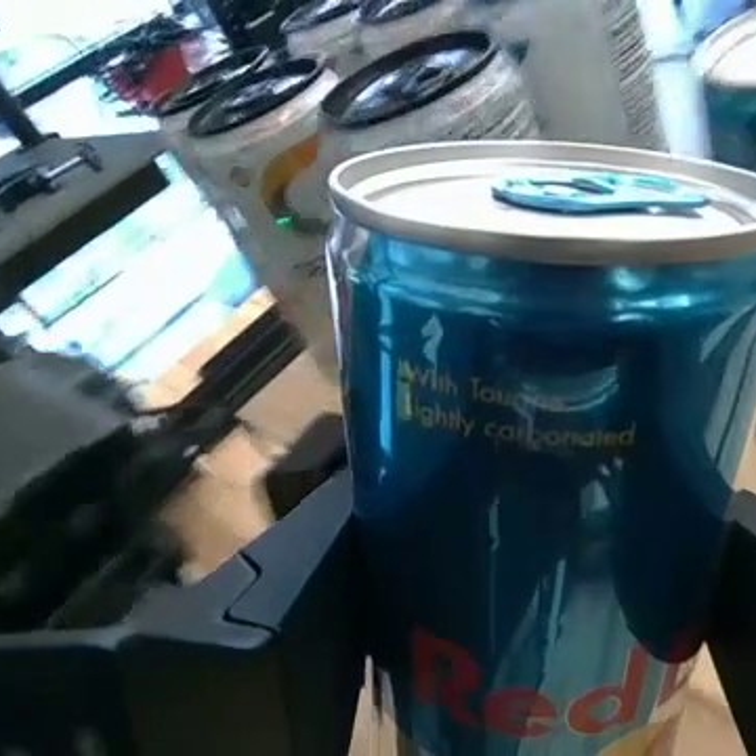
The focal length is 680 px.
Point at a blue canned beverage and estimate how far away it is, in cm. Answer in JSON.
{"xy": [559, 274], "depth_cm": 6.1}
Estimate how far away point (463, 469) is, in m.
0.070
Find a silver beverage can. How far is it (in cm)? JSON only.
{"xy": [437, 93], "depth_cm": 16.7}
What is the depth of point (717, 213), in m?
0.074
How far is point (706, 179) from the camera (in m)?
0.086
